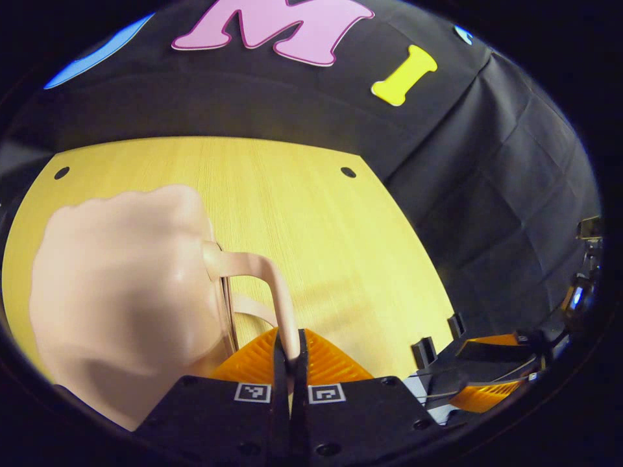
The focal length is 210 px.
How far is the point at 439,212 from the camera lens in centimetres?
66.6

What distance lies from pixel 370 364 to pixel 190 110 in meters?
0.68

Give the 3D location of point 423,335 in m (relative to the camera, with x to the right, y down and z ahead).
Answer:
(0.249, 0.246, 0.352)

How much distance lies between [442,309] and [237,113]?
0.75 metres

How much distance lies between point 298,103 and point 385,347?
62.7 centimetres

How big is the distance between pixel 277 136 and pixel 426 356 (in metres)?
0.69

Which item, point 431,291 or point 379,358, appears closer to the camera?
point 379,358

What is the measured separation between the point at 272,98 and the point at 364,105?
0.807ft

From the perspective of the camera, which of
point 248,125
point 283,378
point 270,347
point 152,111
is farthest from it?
point 248,125

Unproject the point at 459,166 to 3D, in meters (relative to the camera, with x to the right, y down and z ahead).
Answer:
(0.487, -0.247, 0.518)

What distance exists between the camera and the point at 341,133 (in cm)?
55.1

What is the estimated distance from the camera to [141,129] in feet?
1.02

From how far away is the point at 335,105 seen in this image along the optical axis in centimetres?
44.9

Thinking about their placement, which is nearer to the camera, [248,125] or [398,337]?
[398,337]

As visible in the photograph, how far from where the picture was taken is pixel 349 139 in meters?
0.58

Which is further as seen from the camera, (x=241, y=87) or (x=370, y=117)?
(x=370, y=117)

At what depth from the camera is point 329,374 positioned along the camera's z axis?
0.255 ft

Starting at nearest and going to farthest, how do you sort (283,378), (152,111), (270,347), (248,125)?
(283,378) → (270,347) → (152,111) → (248,125)

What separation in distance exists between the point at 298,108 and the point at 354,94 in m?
0.16

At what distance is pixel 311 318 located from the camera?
0.956 feet

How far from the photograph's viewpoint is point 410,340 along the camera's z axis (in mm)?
333

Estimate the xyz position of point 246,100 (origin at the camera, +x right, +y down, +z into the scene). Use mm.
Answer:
(-138, -346, 363)

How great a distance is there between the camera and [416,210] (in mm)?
689
